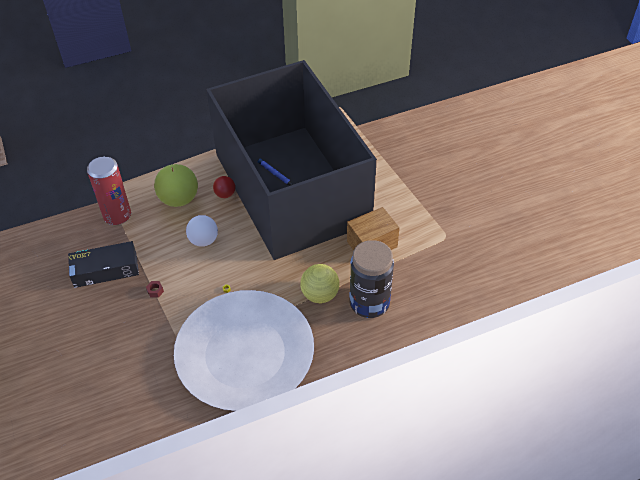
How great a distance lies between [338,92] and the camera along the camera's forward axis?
9.032 ft

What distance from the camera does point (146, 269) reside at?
1.391 m

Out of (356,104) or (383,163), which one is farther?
(356,104)

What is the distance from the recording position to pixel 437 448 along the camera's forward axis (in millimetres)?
1166

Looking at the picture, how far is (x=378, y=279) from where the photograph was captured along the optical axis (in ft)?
4.039

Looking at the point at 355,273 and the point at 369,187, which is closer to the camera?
the point at 355,273

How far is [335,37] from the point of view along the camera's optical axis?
8.425ft

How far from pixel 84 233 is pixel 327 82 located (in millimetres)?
1437

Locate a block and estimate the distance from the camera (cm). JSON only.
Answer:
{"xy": [373, 229], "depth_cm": 137.3}

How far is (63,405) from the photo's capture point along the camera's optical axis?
1222 mm

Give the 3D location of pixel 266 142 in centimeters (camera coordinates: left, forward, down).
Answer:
(11.0, 159.3, -20.0)

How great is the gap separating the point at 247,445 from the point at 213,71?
2.158 m

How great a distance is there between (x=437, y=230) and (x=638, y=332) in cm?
41.7

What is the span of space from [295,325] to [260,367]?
9.2 cm

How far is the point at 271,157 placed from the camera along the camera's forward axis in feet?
5.134

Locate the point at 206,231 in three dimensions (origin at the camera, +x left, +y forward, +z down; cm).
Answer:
(20.2, 138.4, -1.5)

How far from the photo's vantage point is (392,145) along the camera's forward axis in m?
1.589

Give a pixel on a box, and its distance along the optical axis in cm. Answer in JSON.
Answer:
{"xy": [103, 264], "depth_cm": 135.5}

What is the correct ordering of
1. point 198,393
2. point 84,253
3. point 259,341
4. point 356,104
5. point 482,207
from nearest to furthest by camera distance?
point 198,393 → point 259,341 → point 84,253 → point 482,207 → point 356,104
